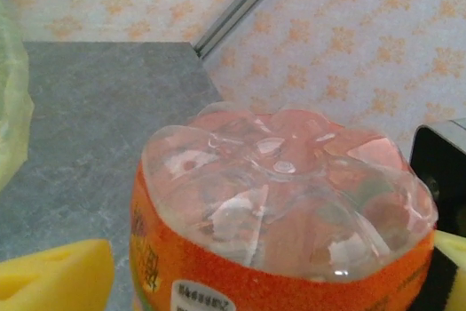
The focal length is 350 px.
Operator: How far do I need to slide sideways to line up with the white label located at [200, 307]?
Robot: Left 0.01 m
